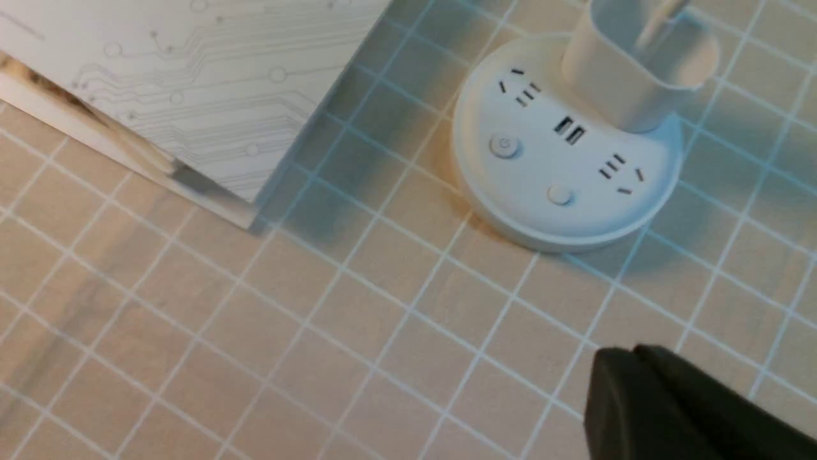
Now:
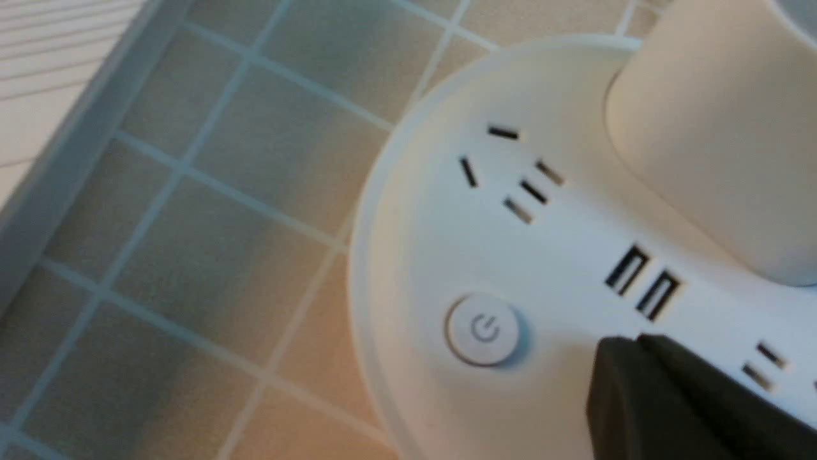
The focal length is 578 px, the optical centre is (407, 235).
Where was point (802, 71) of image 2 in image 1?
[608, 45]
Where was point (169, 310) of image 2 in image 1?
[373, 136]
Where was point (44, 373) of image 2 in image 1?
[324, 155]
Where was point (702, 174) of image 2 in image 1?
[591, 86]
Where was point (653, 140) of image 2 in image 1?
[575, 72]
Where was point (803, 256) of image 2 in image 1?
[628, 119]
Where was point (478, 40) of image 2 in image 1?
[514, 28]
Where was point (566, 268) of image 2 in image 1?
[538, 122]
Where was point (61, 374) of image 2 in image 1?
[331, 157]
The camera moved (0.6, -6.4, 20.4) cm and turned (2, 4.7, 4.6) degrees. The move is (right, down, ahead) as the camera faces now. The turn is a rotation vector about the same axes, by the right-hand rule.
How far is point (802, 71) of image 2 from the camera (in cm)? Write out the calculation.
Match in image 1: (608, 45)
Lens distortion: small
With the camera's turn undone = (608, 45) rotated by (-2, -4.7, -4.6) degrees = (540, 58)
Disparity in x = 540 − 802 = -262 px
Pixels from centre = 540 − 407 = 133 px
Depth = (focal length × move right − pixels from centre × move ahead) ÷ disparity = (578 × 0.6 − 133 × 20.4) ÷ (-262) = (346.8 − 2713.2) ÷ (-262) = -2366.4 ÷ (-262) = 9.0 cm
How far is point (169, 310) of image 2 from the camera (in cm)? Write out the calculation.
Match in image 1: (373, 136)
Lens distortion: small
With the camera's turn undone = (373, 136) rotated by (-2, -4.7, -4.6) degrees = (318, 161)
Disparity in x = 318 − 169 = 149 px
Pixels from centre = 318 − 407 = -89 px
Depth = (focal length × move right − pixels from centre × move ahead) ÷ disparity = (578 × 0.6 − (-89) × 20.4) ÷ 149 = (346.8 − (-1815.6)) ÷ 149 = 2162.4 ÷ 149 = 14.5 cm
